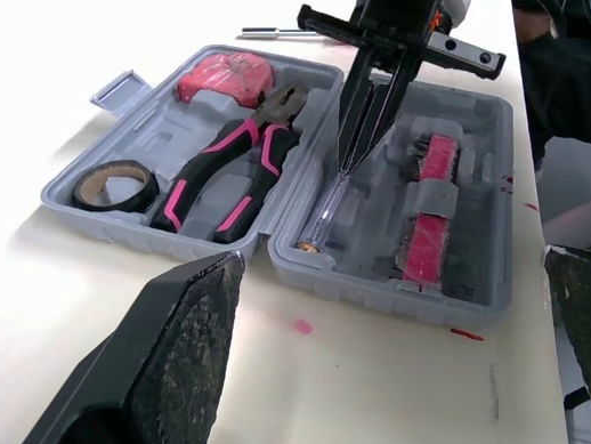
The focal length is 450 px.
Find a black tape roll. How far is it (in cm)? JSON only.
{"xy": [92, 182], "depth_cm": 24.9}
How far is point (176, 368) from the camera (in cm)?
6.5
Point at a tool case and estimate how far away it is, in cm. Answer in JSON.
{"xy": [161, 130], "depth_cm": 29.5}
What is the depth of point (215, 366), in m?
0.082
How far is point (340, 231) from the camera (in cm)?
24.3
